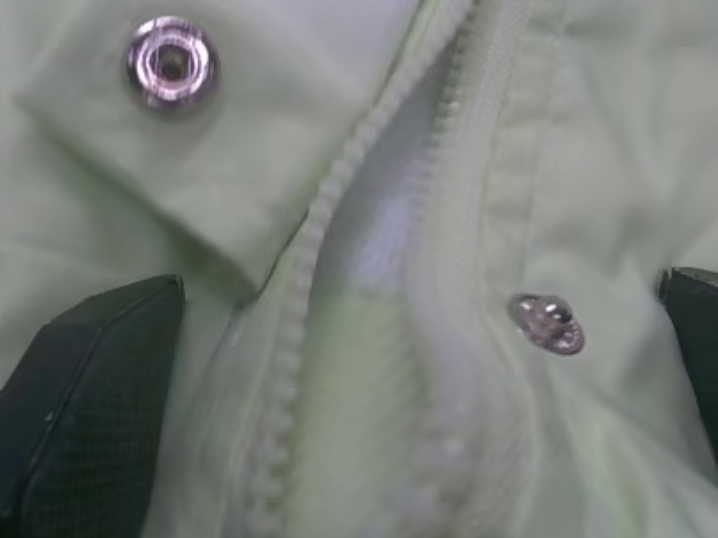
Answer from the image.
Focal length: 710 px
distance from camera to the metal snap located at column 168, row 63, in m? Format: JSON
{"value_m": 0.089}
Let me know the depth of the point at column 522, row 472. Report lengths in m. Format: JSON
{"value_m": 0.069}
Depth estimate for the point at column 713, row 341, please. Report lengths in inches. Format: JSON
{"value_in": 3.6}
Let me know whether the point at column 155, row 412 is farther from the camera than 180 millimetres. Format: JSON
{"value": false}
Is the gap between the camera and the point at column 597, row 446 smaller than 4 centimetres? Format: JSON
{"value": false}
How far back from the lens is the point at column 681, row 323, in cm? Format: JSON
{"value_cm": 9.6}
